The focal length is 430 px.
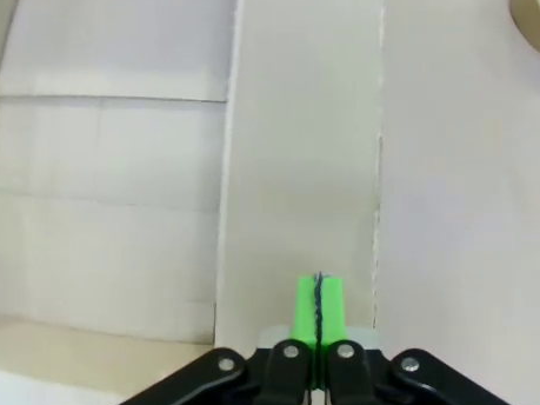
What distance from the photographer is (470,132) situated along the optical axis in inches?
15.16

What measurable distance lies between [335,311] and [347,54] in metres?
0.199

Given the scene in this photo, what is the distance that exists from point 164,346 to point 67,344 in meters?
0.089

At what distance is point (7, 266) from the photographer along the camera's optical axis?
0.363m

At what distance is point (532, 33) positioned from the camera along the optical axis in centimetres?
37.2

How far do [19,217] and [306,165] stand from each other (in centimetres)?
28.9

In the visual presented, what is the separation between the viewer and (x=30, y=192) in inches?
14.33

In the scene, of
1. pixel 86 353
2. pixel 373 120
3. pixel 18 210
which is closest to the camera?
pixel 373 120

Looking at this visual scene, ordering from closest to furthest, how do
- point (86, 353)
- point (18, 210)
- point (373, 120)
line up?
1. point (373, 120)
2. point (86, 353)
3. point (18, 210)

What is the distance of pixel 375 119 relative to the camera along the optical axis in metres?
0.268

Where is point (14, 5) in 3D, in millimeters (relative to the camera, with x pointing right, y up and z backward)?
(-277, 205, -355)

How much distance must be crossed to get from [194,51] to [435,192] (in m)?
0.266

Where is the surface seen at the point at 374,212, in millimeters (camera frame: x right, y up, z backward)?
(68, -7, -269)

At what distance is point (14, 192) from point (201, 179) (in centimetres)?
19.2

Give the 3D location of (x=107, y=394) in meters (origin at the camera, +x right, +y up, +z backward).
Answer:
(-0.118, -0.138, -0.266)

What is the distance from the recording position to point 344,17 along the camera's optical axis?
0.881ft

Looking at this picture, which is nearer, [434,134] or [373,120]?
[373,120]

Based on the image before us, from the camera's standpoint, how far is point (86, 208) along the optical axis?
0.367 metres

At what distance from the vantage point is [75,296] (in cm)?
36.8

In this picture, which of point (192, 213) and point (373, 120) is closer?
point (373, 120)

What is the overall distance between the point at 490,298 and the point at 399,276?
0.360 ft

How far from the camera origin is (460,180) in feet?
1.264
